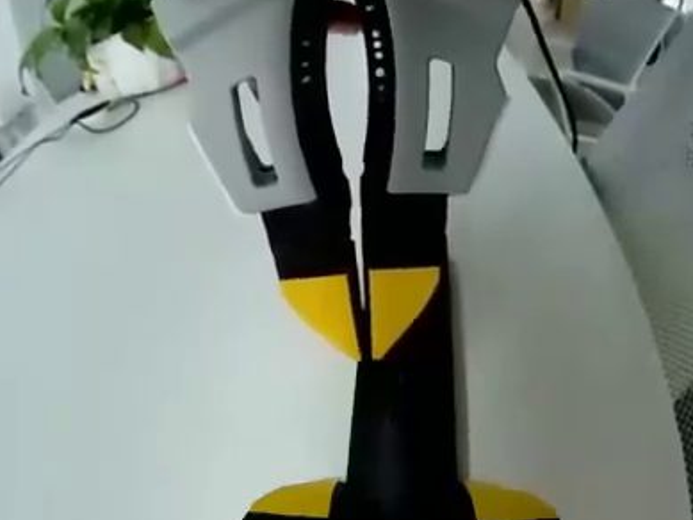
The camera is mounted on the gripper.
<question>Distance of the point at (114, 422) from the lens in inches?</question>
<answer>5.9 inches</answer>
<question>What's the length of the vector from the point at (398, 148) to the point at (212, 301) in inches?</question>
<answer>5.6 inches</answer>
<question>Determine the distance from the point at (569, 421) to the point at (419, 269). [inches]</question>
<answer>3.6 inches</answer>
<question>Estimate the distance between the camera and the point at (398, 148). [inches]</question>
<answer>3.3 inches</answer>
